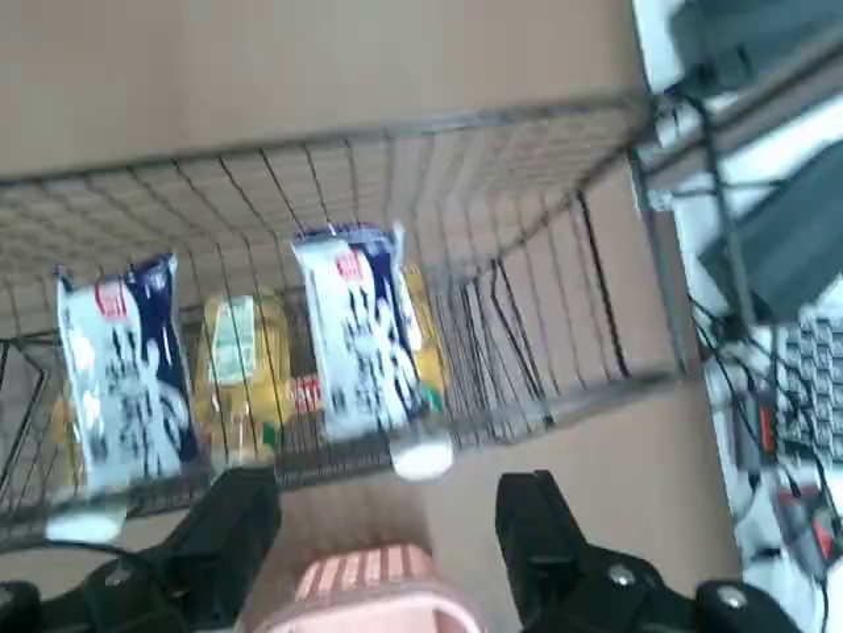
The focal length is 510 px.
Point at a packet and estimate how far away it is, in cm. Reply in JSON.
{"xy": [124, 359], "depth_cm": 20.0}
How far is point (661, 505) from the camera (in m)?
0.608
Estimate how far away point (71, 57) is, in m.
0.567
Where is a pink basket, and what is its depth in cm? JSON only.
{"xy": [385, 590], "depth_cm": 40.4}
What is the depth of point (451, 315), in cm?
59.4
